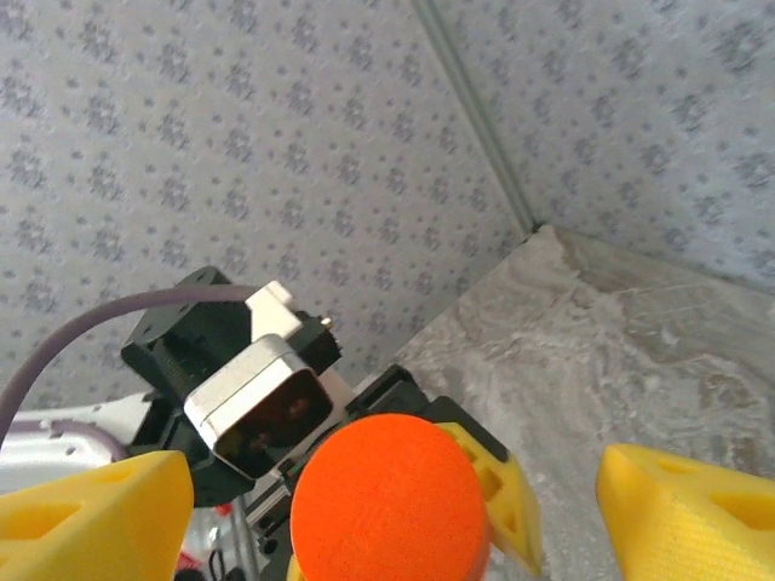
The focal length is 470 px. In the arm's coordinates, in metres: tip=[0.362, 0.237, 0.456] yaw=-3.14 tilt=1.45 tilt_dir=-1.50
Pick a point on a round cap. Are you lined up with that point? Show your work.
Round cap: pixel (390, 496)
Where the gripper would land if lowered straight down: (458, 541)
Error right in the picture ≈ -0.013 m
Error up in the picture ≈ 0.010 m
Picture right, in the arm's axes = (cos(yaw), sin(yaw)) = (cos(-3.14), sin(-3.14)) = (-1.000, -0.002)
Picture up, in the arm's axes = (-sin(yaw), cos(yaw)) = (0.002, -1.000)
Move = error right × picture right + error up × picture up = -0.013 × (-1.000, -0.002) + 0.010 × (0.002, -1.000) = (0.013, -0.010) m
Goal = tip + move = (0.362, 0.237) + (0.013, -0.010) = (0.375, 0.227) m
Distance to move = √(0.013² + (-0.010)²) = 0.016 m
Lined up (within 0.02 m)? 0.016 < 0.02, so yes
